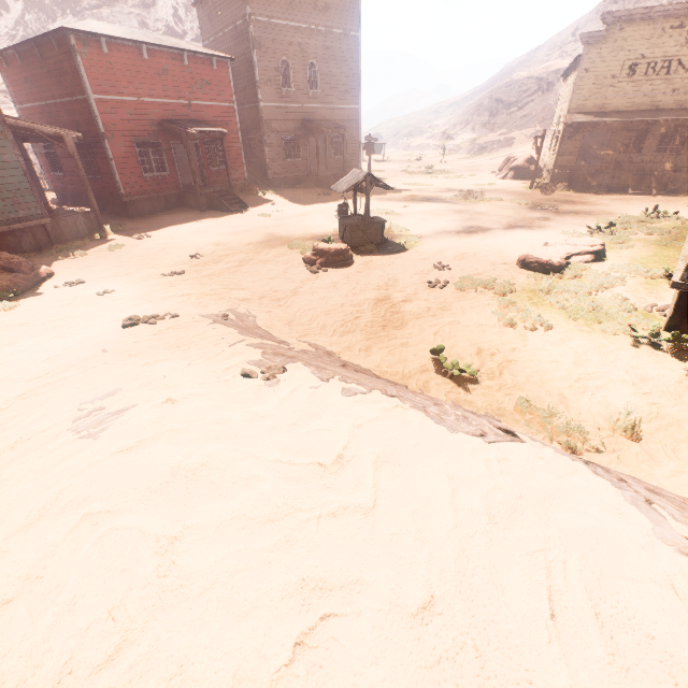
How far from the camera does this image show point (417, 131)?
65750mm

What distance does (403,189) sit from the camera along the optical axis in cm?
2361

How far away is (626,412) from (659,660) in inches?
184

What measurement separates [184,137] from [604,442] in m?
19.7

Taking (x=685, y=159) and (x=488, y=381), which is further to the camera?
(x=685, y=159)

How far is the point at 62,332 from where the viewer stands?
5.43 m

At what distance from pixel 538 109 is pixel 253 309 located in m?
58.3

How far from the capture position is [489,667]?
0.80m

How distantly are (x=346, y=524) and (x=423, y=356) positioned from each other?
5.30m

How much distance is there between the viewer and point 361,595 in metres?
0.90

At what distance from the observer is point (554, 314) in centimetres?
743

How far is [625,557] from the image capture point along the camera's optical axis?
104 centimetres

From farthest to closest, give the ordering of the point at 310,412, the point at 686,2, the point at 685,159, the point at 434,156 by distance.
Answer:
the point at 434,156, the point at 685,159, the point at 686,2, the point at 310,412

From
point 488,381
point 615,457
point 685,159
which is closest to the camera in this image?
point 615,457

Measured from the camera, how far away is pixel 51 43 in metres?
14.3

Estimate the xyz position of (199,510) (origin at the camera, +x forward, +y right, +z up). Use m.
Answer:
(1.15, -0.48, -0.55)

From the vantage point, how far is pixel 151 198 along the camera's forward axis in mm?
17750

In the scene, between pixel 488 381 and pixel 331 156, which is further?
pixel 331 156

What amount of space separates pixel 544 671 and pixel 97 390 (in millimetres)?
3043

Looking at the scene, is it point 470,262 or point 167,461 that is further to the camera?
point 470,262

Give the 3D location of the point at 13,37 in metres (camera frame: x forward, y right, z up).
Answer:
(43.28, -41.59, 38.61)

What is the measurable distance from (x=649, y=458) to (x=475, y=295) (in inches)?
195

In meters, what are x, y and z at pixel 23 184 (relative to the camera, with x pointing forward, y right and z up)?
(11.95, -11.15, 5.55)
